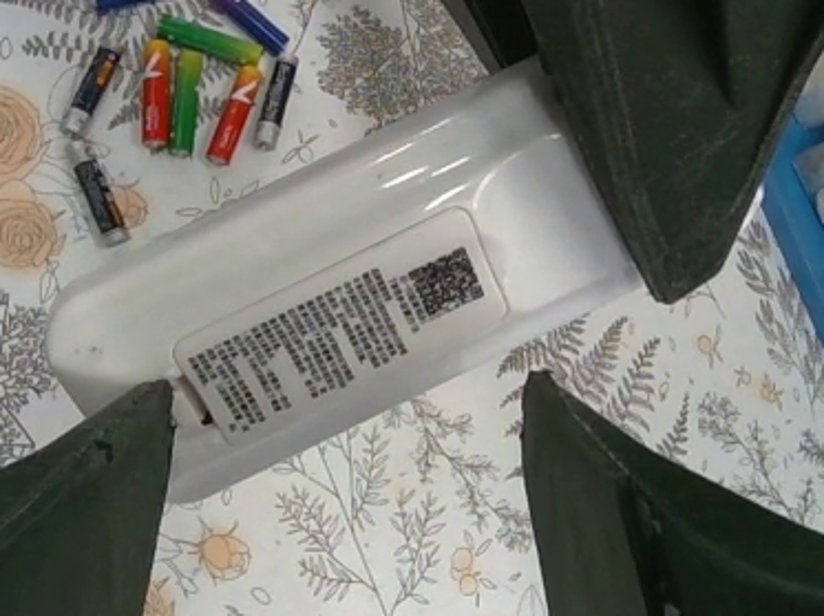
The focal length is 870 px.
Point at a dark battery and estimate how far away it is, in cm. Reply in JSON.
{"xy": [104, 62], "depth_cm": 34.1}
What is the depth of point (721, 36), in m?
0.13
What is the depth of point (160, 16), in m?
0.36
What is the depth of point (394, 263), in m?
0.15
